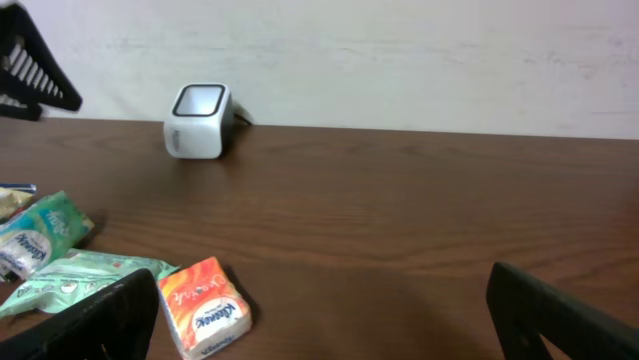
Operator: After turning the image a quarter turn clockwise, would the orange packet @ column 207, row 311 sit above or below the mint-green pouch @ column 50, row 226?
Options: above | below
Robot: below
Operator: Seen from the wrist camera, if a straight sideways move brings the gripper against the orange packet @ column 207, row 311, which side of the orange packet @ column 207, row 311, right or left, gets touched?
Options: left | right
Robot: right
